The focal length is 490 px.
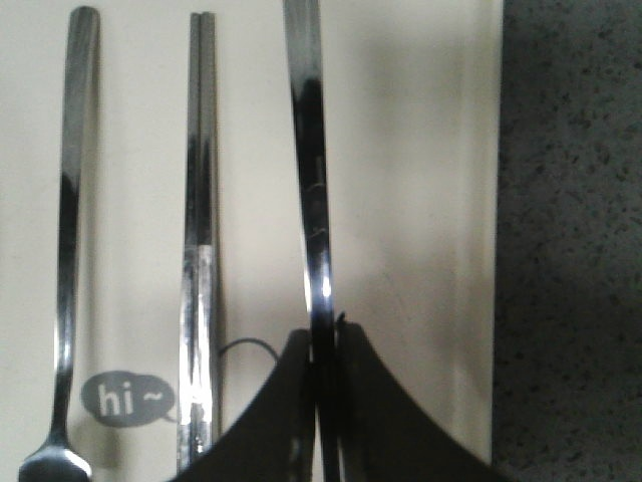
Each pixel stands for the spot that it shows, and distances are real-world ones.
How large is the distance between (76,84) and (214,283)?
0.266ft

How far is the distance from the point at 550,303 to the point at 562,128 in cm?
5.4

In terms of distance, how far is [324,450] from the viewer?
0.354 ft

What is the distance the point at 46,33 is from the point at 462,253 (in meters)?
0.156

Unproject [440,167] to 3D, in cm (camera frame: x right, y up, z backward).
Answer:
(3.8, 1.9, -15.4)

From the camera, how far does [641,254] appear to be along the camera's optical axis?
0.494ft

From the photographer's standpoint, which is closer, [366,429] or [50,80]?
[366,429]

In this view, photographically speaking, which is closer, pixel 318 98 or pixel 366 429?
pixel 366 429

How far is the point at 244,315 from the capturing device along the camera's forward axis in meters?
0.161

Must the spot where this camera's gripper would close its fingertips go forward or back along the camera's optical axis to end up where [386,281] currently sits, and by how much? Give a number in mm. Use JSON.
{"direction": "forward", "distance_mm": 40}

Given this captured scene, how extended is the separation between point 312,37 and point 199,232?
0.072 meters

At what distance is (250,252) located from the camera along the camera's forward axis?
0.161 m

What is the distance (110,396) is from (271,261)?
2.74 inches

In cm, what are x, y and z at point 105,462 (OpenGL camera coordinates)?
(-7.0, -7.7, -16.4)

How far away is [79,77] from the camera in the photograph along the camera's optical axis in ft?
0.547

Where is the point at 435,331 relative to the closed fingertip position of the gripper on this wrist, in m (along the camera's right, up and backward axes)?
(0.034, 0.000, -0.037)

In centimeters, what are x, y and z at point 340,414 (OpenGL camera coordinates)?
(0.5, -3.9, -10.6)

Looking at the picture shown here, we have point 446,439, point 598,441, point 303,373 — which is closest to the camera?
point 446,439

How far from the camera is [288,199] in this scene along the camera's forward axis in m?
0.161

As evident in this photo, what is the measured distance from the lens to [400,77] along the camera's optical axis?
6.19 inches

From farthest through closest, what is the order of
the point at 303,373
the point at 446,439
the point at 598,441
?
the point at 598,441, the point at 303,373, the point at 446,439

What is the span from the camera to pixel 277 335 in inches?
6.28

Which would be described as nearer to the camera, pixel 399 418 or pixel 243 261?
pixel 399 418

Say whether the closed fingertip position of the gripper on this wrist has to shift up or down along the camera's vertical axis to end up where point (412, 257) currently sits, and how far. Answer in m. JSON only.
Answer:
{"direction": "up", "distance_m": 0.023}

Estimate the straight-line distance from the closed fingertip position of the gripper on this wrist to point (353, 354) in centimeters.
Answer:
2.1

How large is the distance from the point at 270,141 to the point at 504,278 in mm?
86

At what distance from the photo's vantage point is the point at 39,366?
16.7cm
